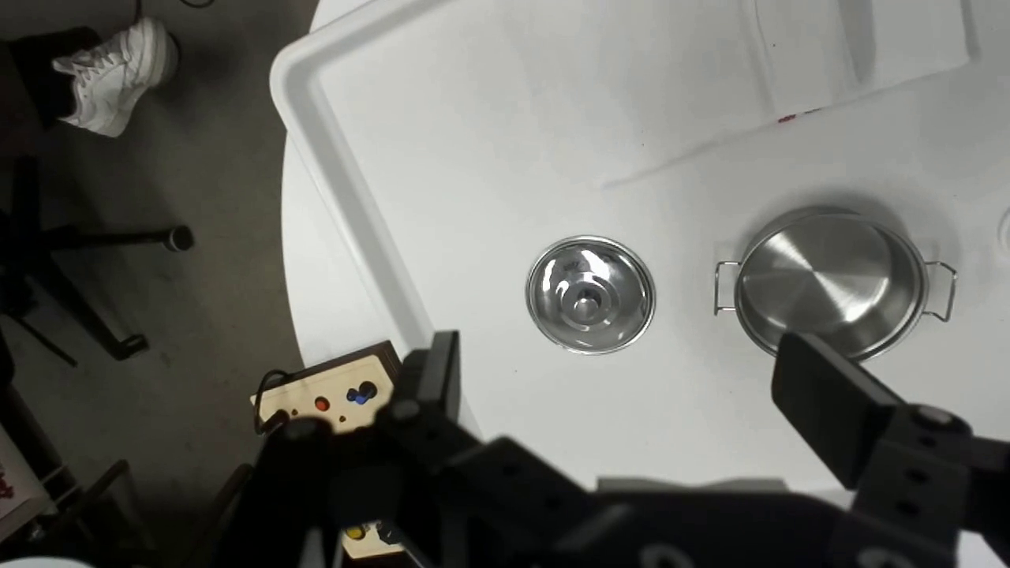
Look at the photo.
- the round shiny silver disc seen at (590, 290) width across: 92 millimetres
